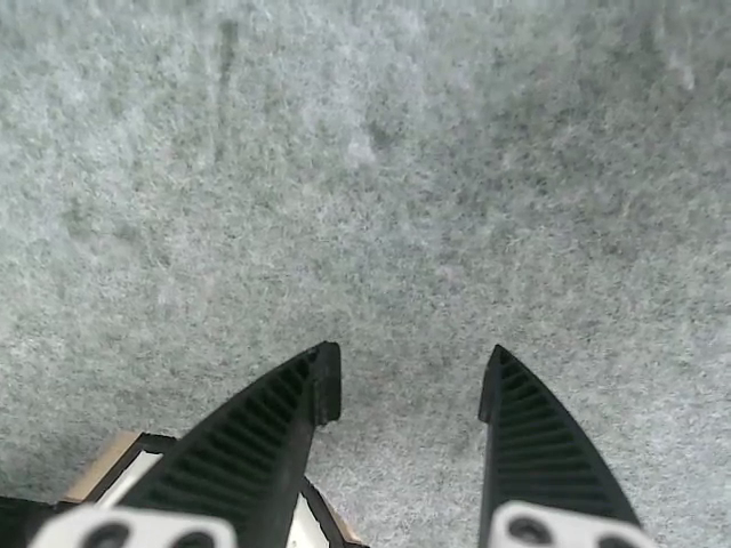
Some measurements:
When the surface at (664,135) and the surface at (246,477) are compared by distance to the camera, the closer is the surface at (246,477).
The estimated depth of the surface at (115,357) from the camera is 20.3 cm.
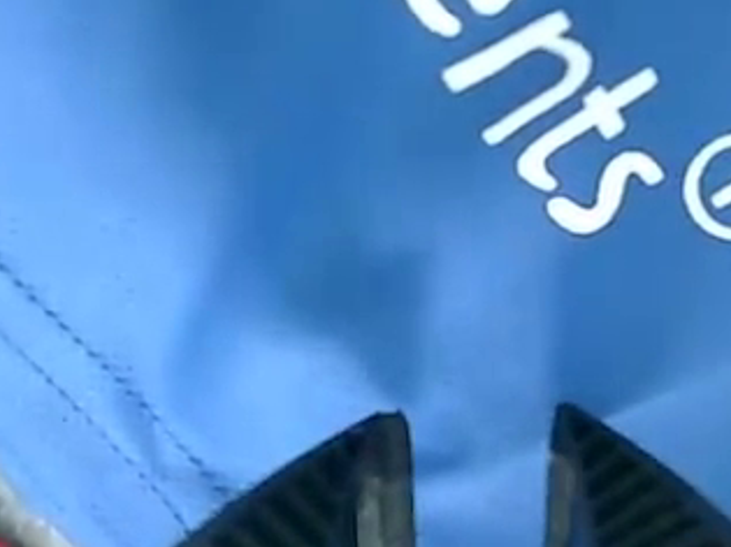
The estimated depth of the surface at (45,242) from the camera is 12.7 cm.
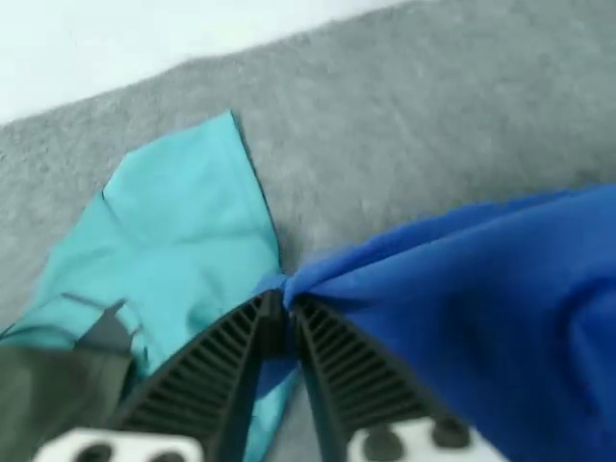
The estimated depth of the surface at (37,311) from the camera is 22.8 cm.
